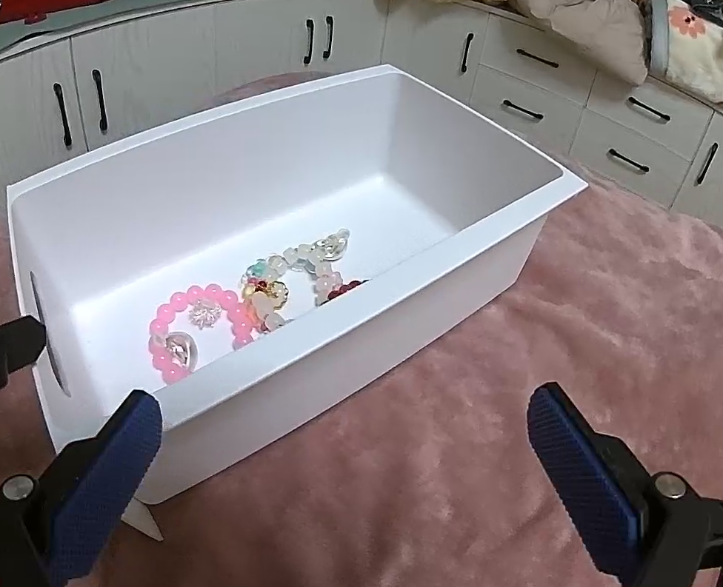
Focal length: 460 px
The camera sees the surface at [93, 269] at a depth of 26.2 centimetres.
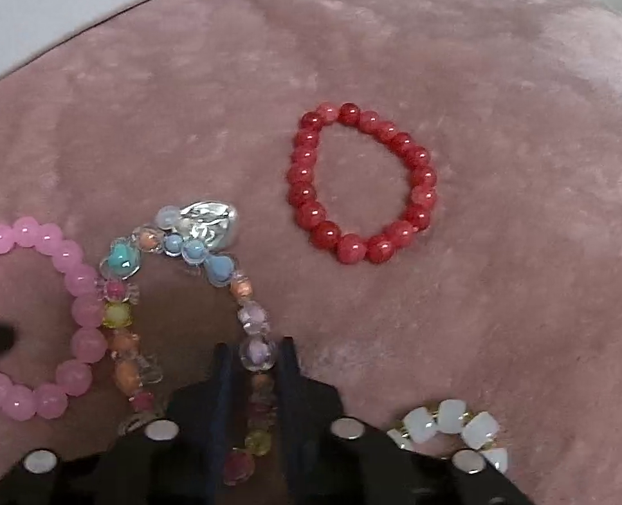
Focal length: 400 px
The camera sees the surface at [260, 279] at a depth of 12.9 centimetres.
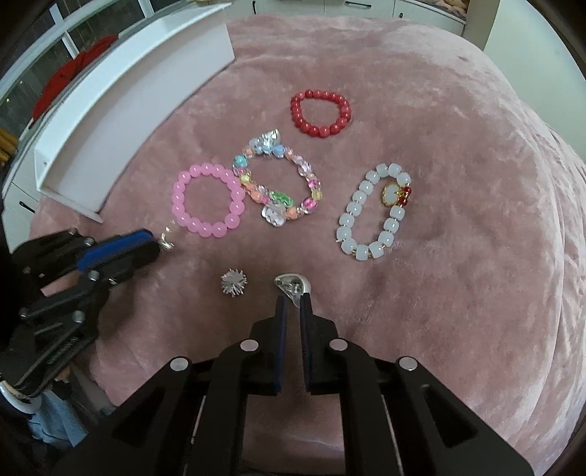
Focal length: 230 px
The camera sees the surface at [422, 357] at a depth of 9.9 centimetres.
